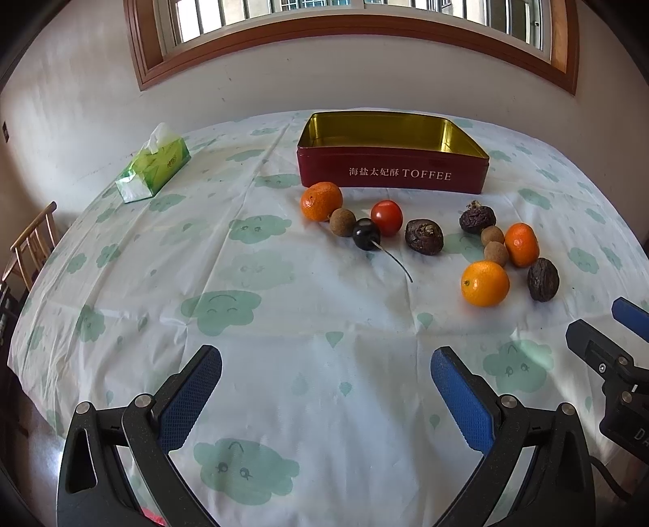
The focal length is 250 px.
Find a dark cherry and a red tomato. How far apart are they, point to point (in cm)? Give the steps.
Dark cherry: at (366, 231), depth ~ 19.8 cm
Red tomato: at (386, 215), depth ~ 20.7 cm
Gap across the image ~ 2.6 cm
Depth gap = 20.7 - 19.8 = 0.9 cm
Total distance = sqrt(gap across the image**2 + depth gap**2) = sqrt(2.6**2 + 0.9**2) = 2.8 cm
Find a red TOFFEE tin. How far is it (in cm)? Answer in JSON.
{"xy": [345, 148], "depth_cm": 24.2}
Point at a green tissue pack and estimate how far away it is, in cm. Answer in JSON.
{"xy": [163, 154], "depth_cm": 33.8}
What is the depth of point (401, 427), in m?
0.121
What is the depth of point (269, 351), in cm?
16.0
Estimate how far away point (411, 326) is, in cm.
16.4
